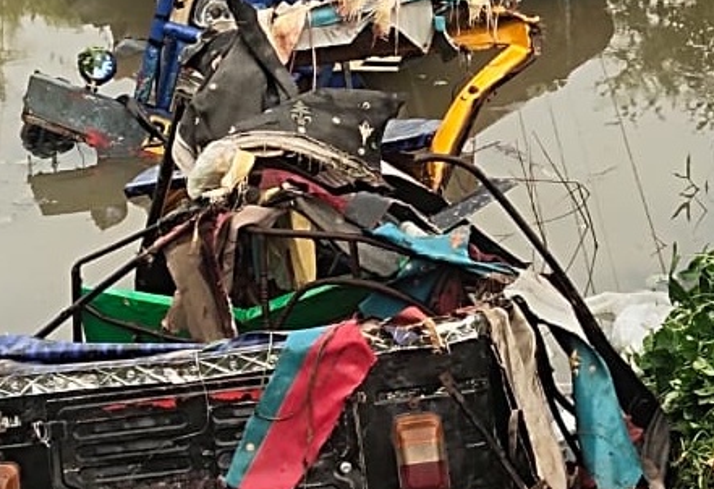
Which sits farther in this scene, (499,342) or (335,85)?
(335,85)

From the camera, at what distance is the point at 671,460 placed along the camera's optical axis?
20.3 feet

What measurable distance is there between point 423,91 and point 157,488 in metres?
5.28

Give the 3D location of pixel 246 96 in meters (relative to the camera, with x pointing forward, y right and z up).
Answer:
(7.01, -0.46, 0.62)

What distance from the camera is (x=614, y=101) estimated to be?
10114 millimetres

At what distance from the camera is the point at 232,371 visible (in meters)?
5.35

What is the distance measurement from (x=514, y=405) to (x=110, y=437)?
1298 millimetres

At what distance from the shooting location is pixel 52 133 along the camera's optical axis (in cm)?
929

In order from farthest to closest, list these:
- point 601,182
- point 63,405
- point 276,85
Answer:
point 601,182, point 276,85, point 63,405

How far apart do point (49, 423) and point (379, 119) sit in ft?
5.97

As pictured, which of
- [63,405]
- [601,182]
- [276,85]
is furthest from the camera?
[601,182]

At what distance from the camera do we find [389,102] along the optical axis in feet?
21.2

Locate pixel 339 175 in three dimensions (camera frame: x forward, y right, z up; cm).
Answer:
(609, -6, 25)

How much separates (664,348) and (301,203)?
65.0 inches

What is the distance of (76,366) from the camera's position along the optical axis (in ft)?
17.7

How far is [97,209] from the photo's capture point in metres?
9.07

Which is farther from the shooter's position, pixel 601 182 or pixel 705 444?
pixel 601 182

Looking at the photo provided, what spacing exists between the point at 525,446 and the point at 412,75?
5.20 meters

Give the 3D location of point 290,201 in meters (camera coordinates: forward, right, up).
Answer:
(5.86, -0.23, 0.15)

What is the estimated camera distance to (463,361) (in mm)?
5411

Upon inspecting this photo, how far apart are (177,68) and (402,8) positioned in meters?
1.25

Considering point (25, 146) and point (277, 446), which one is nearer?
point (277, 446)

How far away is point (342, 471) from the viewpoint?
17.8 feet
